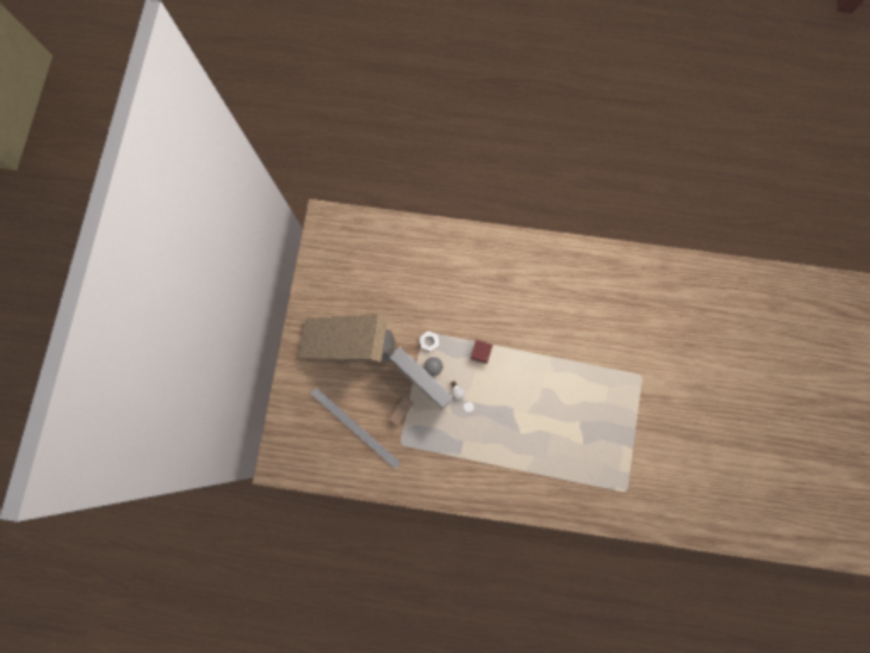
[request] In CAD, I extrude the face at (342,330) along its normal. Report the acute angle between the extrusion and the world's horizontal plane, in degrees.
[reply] 50
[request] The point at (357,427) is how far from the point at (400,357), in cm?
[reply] 20.3
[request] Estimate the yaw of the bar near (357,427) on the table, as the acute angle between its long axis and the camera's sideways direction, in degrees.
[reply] 40
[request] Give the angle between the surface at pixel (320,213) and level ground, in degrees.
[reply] 0
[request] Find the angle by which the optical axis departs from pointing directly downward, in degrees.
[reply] 12
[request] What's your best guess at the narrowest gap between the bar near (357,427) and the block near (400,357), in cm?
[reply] 14.1
